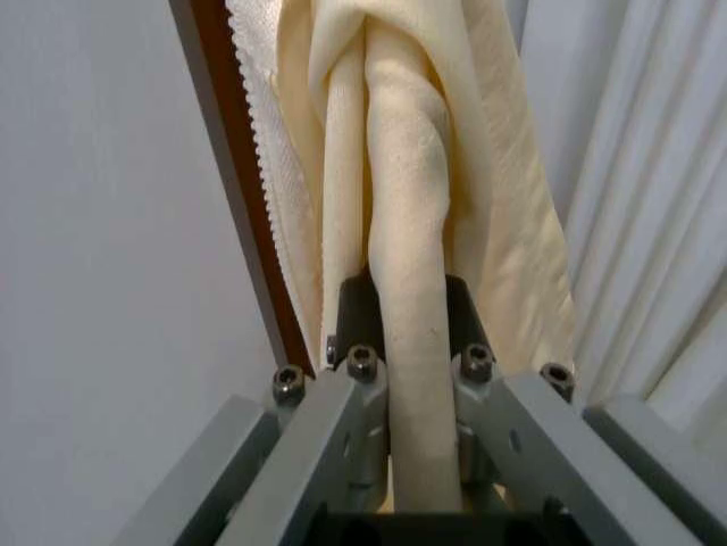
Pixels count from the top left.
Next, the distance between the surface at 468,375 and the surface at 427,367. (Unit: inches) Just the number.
0.4
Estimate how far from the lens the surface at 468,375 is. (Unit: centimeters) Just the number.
9.1
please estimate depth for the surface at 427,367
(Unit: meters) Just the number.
0.091
